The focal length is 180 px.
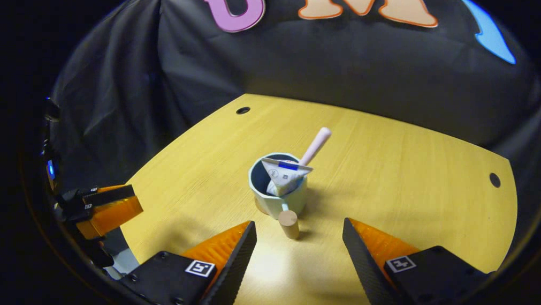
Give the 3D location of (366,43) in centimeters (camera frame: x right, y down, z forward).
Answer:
(22.8, -32.0, 29.9)

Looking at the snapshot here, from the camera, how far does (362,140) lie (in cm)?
37.1

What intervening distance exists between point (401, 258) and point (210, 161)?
0.46 meters

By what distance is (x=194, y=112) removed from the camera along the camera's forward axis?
2.919ft

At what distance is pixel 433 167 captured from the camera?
24.1 cm

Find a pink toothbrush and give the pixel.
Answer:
(318, 142)

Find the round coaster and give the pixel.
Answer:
[258,206]

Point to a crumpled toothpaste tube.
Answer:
(283,173)

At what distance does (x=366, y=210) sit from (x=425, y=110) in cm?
37.5

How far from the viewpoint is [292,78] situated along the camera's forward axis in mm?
523

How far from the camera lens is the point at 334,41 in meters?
0.35

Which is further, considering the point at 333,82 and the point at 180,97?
the point at 180,97

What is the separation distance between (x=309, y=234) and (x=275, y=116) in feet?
1.40

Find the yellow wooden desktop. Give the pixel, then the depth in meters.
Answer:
(395, 169), 0.278 meters

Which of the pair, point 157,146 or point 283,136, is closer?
point 283,136

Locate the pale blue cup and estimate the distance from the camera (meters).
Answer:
(292, 202), 0.223 meters

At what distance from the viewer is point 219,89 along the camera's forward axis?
727mm

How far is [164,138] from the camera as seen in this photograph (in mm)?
867

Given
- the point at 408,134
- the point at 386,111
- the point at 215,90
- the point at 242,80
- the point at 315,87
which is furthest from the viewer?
the point at 215,90

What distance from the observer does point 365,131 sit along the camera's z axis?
39.7cm

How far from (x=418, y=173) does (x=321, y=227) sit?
0.23 meters

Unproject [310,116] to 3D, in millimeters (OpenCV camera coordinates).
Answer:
(119, -125, 506)
